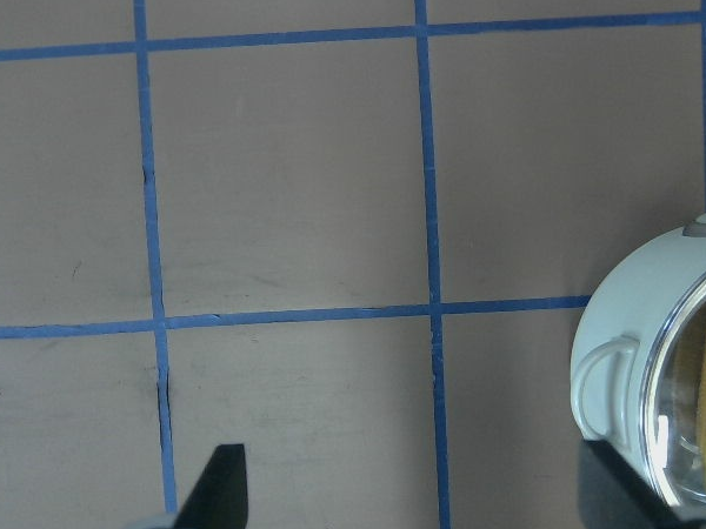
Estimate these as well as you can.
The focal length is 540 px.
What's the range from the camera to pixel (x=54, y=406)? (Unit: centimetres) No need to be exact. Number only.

49

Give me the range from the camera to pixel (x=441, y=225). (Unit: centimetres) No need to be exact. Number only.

47

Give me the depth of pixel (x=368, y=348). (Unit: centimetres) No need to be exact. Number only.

47

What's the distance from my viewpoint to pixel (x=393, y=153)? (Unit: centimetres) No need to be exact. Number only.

47

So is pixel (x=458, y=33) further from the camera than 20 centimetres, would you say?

Yes.

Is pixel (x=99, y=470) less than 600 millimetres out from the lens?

Yes.

